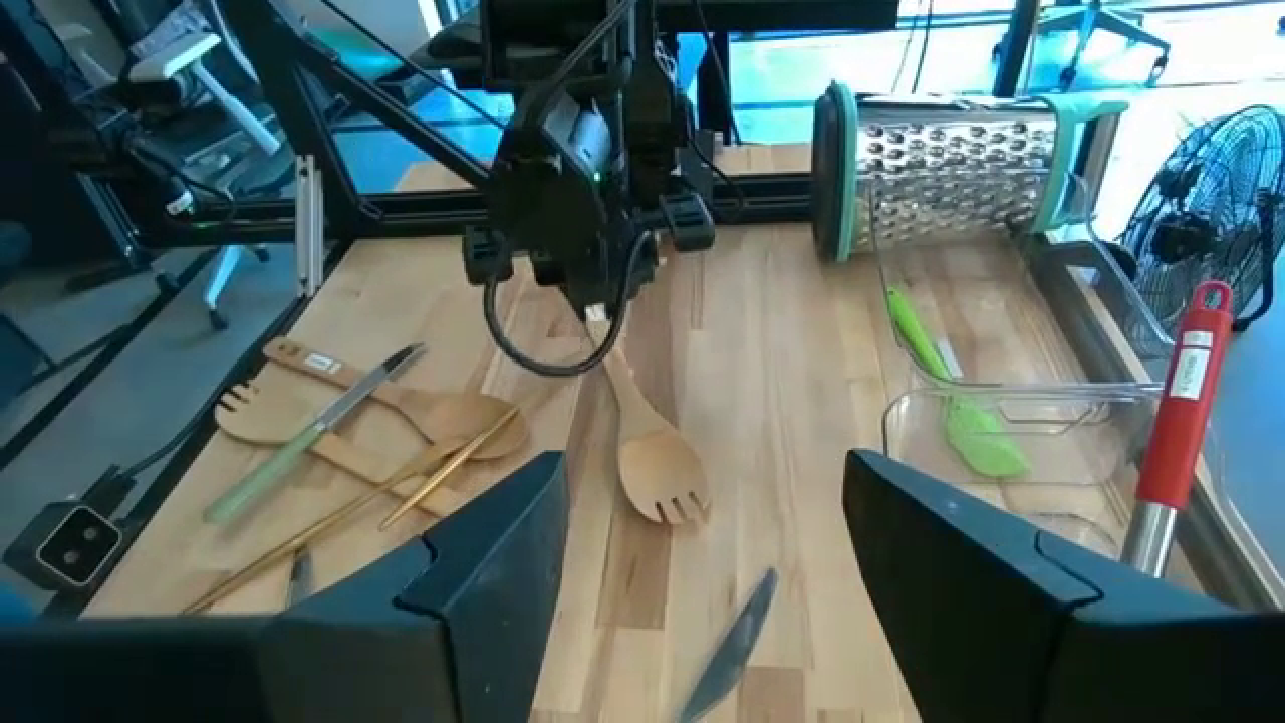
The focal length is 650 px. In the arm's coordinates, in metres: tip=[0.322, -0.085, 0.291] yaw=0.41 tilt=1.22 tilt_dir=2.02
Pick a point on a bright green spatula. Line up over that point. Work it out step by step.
Bright green spatula: pixel (988, 450)
Going straight down, the gripper lands: below the picture
Error right in the picture ≈ 0.205 m
Error up in the picture ≈ 0.243 m
Picture right, in the arm's axes = (cos(yaw), sin(yaw)) = (cos(0.41), sin(0.41)) = (0.917, 0.399)
Picture up, in the arm's axes = (-sin(yaw), cos(yaw)) = (-0.399, 0.917)
Move = error right × picture right + error up × picture up = 0.205 × (0.917, 0.399) + 0.243 × (-0.399, 0.917) = (0.091, 0.305) m
Target = tip + move = (0.322, -0.085) + (0.091, 0.305) = (0.413, 0.220) m
Distance to move = √(0.091² + 0.305²) = 0.318 m
Lined up before the move (within 0.02 m)? 0.318 ≥ 0.02, so no
